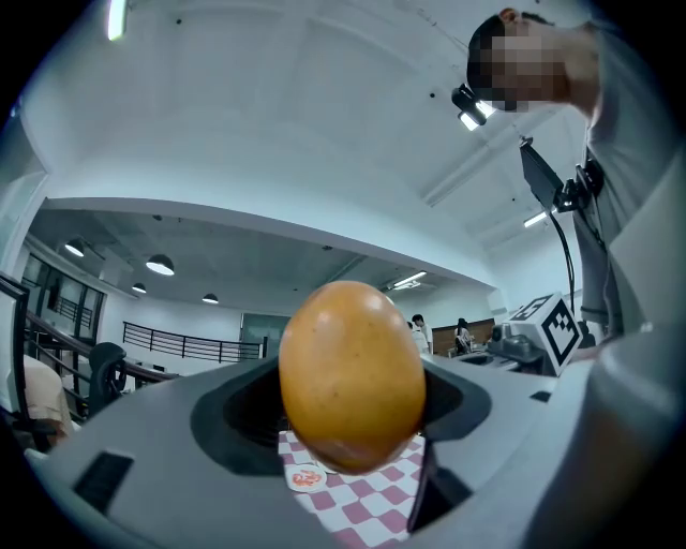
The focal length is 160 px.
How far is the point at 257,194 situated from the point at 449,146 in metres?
2.675

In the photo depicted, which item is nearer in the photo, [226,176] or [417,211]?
[226,176]

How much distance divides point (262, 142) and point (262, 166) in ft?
1.536

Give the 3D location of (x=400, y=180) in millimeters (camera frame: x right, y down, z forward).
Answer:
(927, -1579, 2363)

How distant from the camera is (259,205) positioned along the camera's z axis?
1.148 meters

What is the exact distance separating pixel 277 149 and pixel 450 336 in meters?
6.084

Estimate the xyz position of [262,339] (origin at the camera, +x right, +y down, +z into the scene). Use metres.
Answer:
(-3.272, 2.524, 5.833)

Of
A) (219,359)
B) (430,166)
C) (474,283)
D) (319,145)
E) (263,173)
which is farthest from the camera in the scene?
(219,359)

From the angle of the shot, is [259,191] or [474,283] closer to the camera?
[259,191]

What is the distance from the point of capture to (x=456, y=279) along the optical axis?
96.96 inches

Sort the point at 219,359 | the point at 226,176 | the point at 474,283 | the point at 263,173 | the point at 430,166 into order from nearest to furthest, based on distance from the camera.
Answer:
the point at 226,176, the point at 263,173, the point at 430,166, the point at 474,283, the point at 219,359

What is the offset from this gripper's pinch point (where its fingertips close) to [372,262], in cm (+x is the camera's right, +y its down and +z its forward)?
(88.2, -49.7, 489.0)

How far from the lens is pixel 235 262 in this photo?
456.1cm

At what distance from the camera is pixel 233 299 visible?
549.0 cm

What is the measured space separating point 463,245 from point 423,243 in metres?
1.509

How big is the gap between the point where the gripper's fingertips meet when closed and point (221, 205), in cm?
142.0

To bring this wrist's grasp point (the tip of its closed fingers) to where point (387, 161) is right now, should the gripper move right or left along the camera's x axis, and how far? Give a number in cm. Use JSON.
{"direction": "right", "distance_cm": 65.7}

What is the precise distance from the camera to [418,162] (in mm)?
2091

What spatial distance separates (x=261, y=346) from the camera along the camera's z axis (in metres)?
5.474

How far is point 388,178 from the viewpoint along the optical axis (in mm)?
2208

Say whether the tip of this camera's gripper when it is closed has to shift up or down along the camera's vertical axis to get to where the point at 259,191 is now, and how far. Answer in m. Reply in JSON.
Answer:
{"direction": "up", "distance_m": 0.776}

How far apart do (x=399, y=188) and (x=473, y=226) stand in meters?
2.330

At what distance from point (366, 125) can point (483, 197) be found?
2.573m

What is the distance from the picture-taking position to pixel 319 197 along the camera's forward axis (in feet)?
4.796

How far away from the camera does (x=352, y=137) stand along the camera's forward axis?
1.835 m

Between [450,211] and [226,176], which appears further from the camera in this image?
[450,211]

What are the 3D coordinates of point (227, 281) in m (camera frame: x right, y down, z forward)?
(-4.535, 0.201, 5.534)
